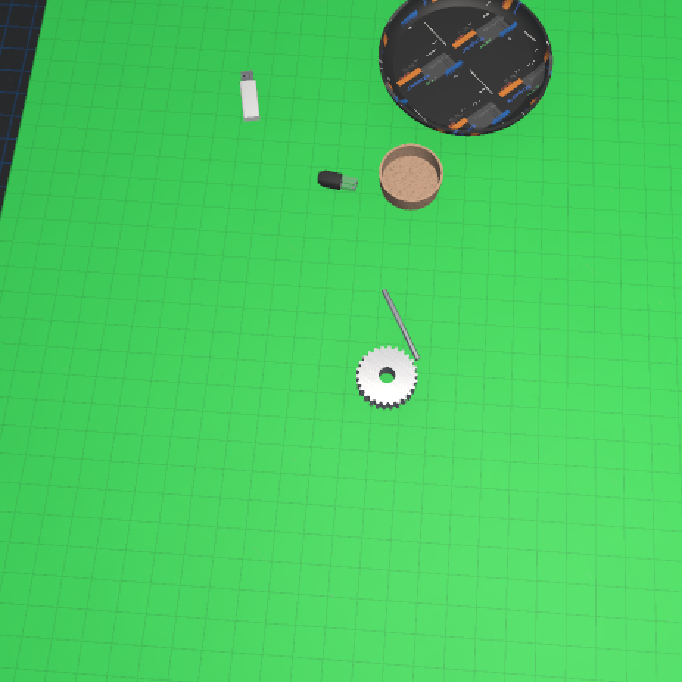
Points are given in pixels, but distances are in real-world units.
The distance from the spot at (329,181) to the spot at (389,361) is 184mm.
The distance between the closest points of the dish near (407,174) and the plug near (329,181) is 20mm.
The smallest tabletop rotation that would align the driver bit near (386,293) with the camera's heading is 20°.
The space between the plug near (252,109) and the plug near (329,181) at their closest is 84mm.
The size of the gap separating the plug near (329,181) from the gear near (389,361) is 157mm.
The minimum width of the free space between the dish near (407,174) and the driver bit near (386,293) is 81mm.
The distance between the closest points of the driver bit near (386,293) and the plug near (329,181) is 100mm.
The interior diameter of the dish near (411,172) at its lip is 55mm.
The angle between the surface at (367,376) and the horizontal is 2°.
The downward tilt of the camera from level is 73°.
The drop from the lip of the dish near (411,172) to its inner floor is 17mm.
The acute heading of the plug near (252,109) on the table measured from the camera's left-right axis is 83°.
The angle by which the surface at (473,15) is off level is 1°.
